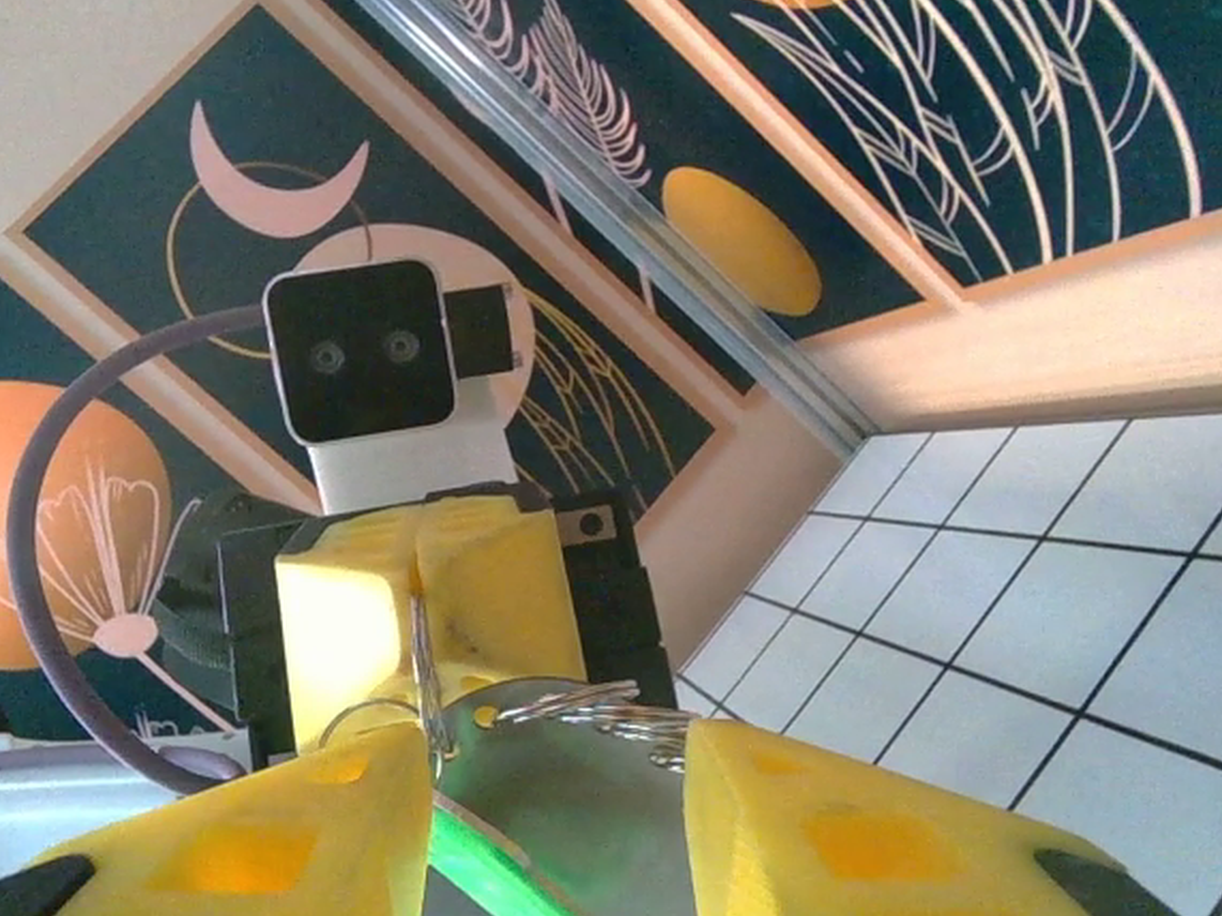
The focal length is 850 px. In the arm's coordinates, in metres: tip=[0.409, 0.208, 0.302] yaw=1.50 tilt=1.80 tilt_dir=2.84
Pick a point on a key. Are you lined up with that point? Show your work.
Key: pixel (497, 874)
Spot straight below the gripper: below the picture
Gap right in the picture: about -0.021 m
Gap up in the picture: about 0.013 m
Picture right, in the arm's axes = (cos(yaw), sin(yaw)) = (cos(1.50), sin(1.50)) = (0.071, 0.997)
Picture up, in the arm's axes = (-sin(yaw), cos(yaw)) = (-0.997, 0.071)
Move = gap right * picture right + gap up * picture up = -0.021 * (0.071, 0.997) + 0.013 * (-0.997, 0.071) = (-0.014, -0.020) m
Target = tip + move = (0.409, 0.208) + (-0.014, -0.020) = (0.395, 0.188) m
Distance to move = sqrt((-0.014)^2 + (-0.020)^2) = 0.024 m
Lined up (within 0.02 m)? 0.024 >= 0.02, so no
